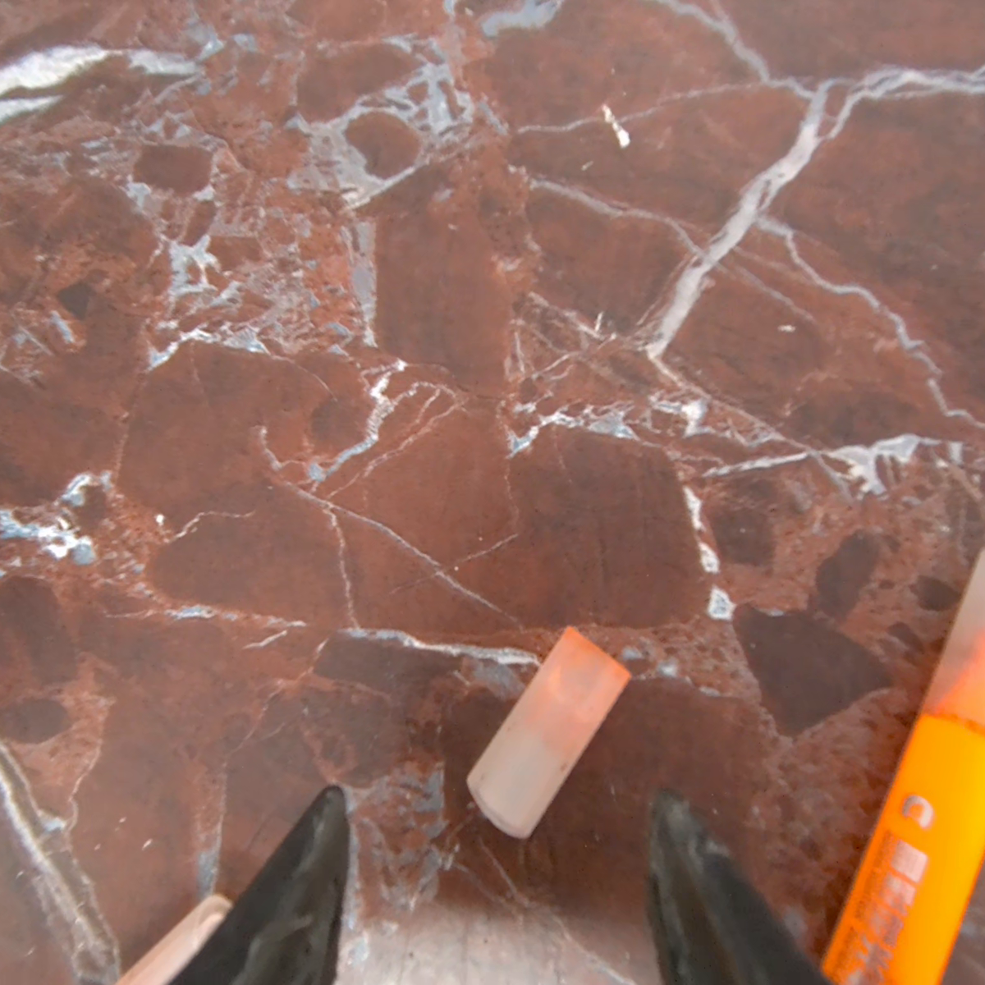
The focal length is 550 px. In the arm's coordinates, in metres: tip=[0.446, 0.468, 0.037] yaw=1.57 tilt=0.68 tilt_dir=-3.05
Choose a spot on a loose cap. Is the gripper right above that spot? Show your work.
Loose cap: at (547, 729)
Where the gripper would land: (488, 795)
Offset right in the picture ≈ 0.011 m
Offset up in the picture ≈ 0.011 m
Picture right, in the arm's axes = (cos(yaw), sin(yaw)) = (cos(1.57), sin(1.57)) = (0.001, 1.000)
Picture up, in the arm's axes = (-sin(yaw), cos(yaw)) = (-1.000, 0.001)
Move = offset right × picture right + offset up × picture up = 0.011 × (0.001, 1.000) + 0.011 × (-1.000, 0.001) = (-0.011, 0.011) m
Goal = tip + move = (0.446, 0.468) + (-0.011, 0.011) = (0.435, 0.479) m
Length of the move = √((-0.011)² + 0.011²) = 0.016 m
Lined up (within 0.02 m)? 0.016 < 0.02, so yes
